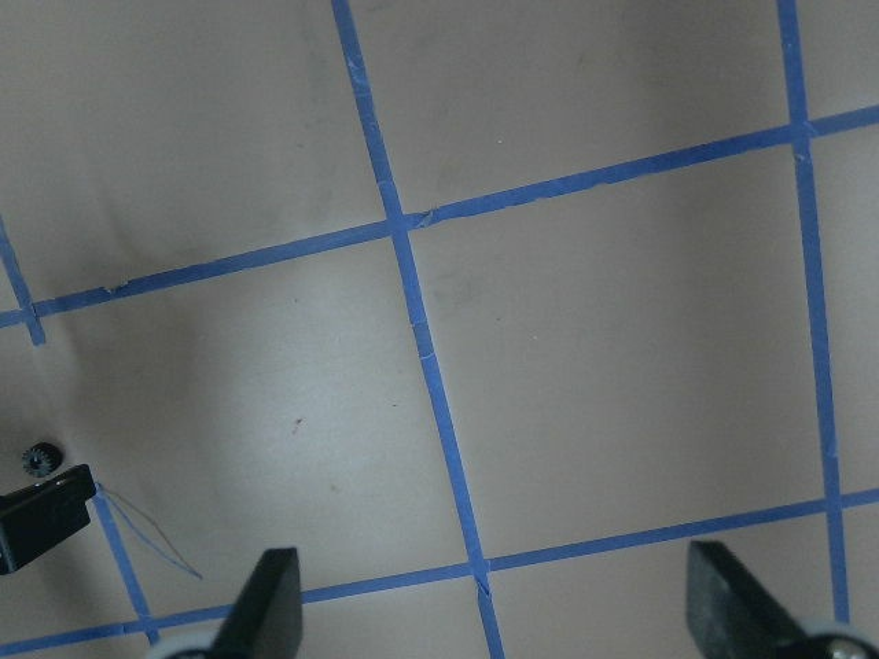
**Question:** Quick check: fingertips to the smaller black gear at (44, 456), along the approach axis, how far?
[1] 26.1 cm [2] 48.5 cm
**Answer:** 1

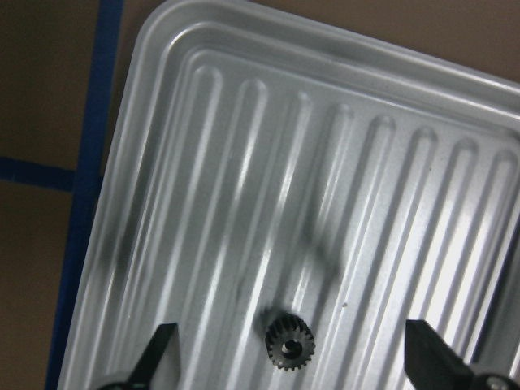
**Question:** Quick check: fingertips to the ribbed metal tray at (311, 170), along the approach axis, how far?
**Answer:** 2.0 cm

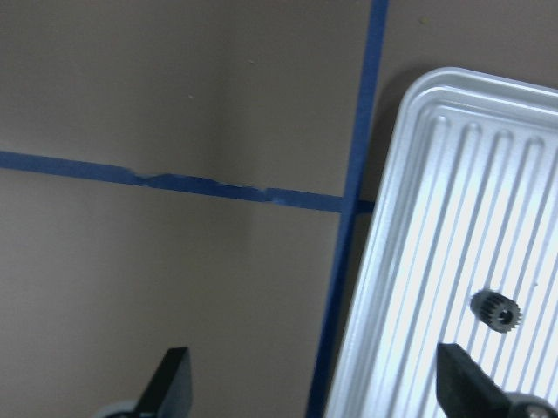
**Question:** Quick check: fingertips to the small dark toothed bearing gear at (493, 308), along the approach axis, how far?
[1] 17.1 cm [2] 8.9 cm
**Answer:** 2

